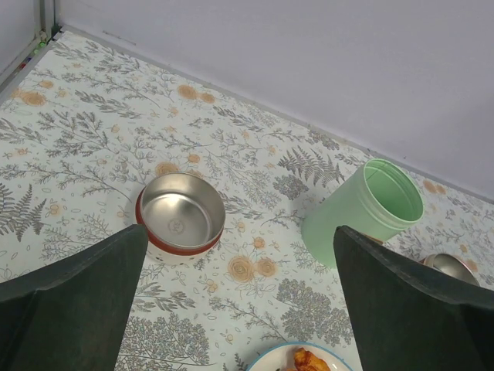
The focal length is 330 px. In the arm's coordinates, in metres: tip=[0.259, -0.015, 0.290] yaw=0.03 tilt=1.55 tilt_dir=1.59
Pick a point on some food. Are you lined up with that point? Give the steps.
Food: at (304, 357)
Going straight down, the gripper lands at: (142, 358)
Gap right in the picture ≈ 0.183 m
Gap up in the picture ≈ 0.011 m
Picture right, in the arm's axes = (cos(yaw), sin(yaw)) = (cos(0.03), sin(0.03)) = (1.000, 0.030)
Picture up, in the arm's axes = (-sin(yaw), cos(yaw)) = (-0.030, 1.000)
Move = gap right * picture right + gap up * picture up = 0.183 * (1.000, 0.030) + 0.011 * (-0.030, 1.000) = (0.183, 0.016) m
New position = tip + move = (0.259, -0.015) + (0.183, 0.016) = (0.442, 0.001) m
Distance to move = sqrt(0.183^2 + 0.016^2) = 0.184 m
Lined up (within 0.02 m)? 0.184 >= 0.02, so no
